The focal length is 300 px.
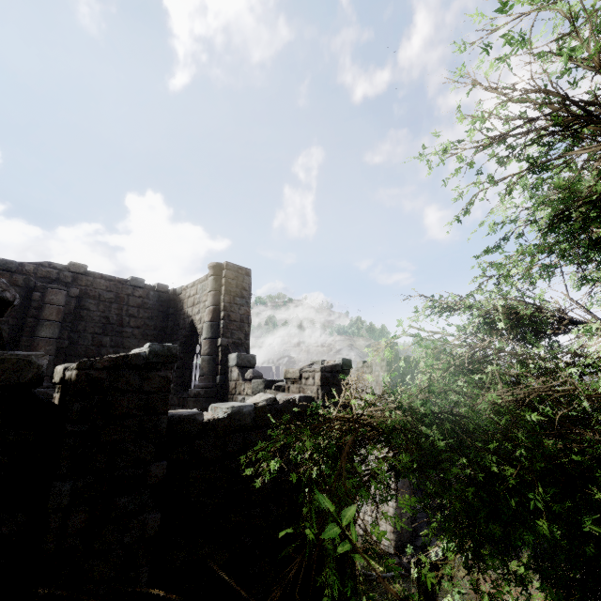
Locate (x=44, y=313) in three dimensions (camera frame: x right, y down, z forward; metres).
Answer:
(-9.37, 0.46, 11.01)

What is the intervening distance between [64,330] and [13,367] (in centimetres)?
942

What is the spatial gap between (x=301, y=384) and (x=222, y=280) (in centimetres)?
580

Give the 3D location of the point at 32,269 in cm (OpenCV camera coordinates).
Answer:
(-1016, -119, 1138)

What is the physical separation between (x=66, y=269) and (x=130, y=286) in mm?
2452

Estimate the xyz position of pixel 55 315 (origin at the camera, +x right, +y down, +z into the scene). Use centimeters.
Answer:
(-910, 54, 1118)

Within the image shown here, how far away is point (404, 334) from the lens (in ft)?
14.0

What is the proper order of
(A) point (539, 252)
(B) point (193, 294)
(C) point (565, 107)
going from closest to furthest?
(C) point (565, 107) < (A) point (539, 252) < (B) point (193, 294)

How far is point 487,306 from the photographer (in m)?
5.11

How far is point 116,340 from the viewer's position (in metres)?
13.0

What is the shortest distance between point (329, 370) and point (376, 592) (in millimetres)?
13892

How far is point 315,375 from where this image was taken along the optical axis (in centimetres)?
758

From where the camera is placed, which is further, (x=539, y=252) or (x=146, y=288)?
(x=146, y=288)

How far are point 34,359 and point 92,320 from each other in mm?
9948

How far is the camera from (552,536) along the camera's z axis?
6.64 ft

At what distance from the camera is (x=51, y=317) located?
36.3 ft

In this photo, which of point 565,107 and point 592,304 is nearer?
point 565,107

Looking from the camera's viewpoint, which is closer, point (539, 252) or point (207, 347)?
point (539, 252)

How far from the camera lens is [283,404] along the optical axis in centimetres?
689

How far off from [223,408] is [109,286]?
10.2 meters

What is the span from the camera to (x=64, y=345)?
11430mm

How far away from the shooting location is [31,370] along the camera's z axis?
3.94 meters

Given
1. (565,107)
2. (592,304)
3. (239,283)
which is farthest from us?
(239,283)
